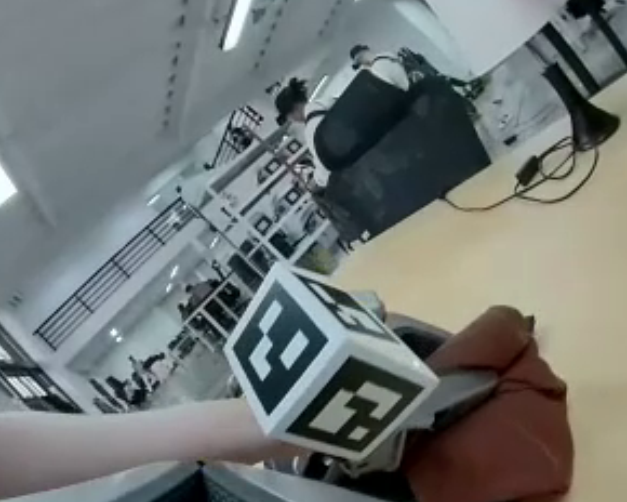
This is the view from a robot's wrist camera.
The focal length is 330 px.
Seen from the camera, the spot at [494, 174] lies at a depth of 76.6 centimetres.
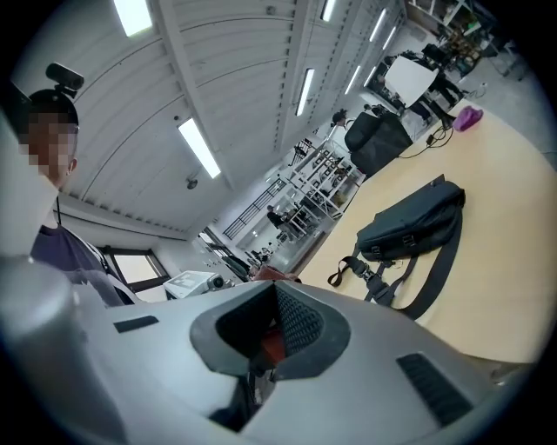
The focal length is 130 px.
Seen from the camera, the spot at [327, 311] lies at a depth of 6.1 centimetres.
